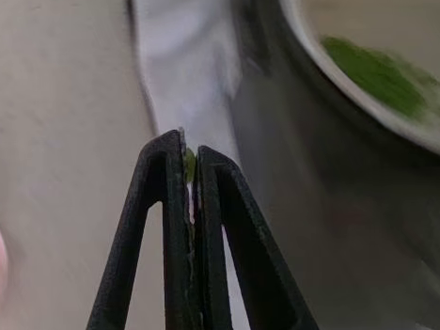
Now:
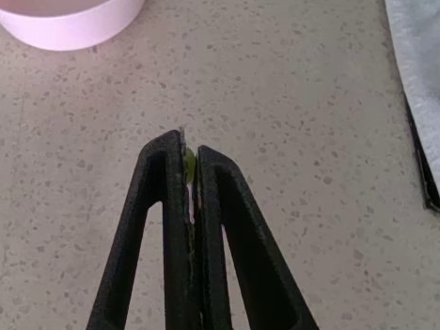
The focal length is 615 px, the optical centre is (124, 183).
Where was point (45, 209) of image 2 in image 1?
out of view
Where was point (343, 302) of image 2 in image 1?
out of view
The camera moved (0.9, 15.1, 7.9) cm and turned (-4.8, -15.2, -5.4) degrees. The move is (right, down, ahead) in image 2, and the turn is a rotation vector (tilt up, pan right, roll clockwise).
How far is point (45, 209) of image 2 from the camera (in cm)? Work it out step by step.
Match in image 1: out of view, so can't triangulate
Depth by eye ≈ 32.8 cm
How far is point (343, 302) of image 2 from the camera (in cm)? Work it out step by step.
Match in image 1: out of view, so can't triangulate
Depth by eye ≈ 29.0 cm
